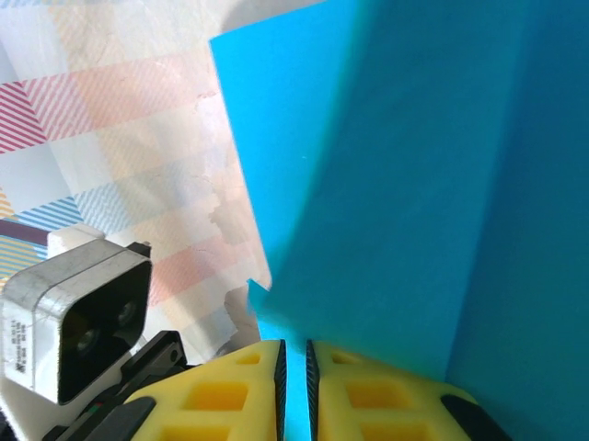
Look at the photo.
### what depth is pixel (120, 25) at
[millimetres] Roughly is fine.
127 mm

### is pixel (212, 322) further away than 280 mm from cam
no

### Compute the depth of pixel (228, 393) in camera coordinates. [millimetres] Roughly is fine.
70 mm

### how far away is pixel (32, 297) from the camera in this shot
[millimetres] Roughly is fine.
104 mm

